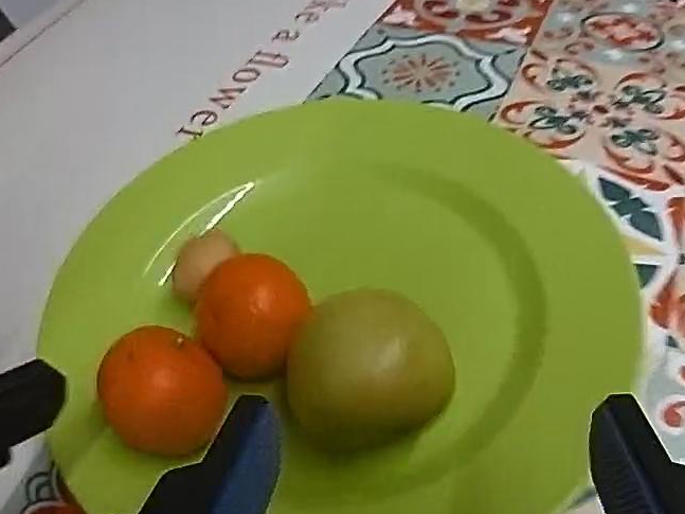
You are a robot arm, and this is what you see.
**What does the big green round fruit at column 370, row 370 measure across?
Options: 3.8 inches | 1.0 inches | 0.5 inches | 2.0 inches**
2.0 inches

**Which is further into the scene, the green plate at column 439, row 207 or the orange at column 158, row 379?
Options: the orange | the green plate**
the green plate

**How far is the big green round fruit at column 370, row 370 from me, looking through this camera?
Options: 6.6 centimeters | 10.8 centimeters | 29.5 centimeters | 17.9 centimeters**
17.9 centimeters

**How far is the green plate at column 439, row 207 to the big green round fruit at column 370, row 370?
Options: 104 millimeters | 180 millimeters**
104 millimeters

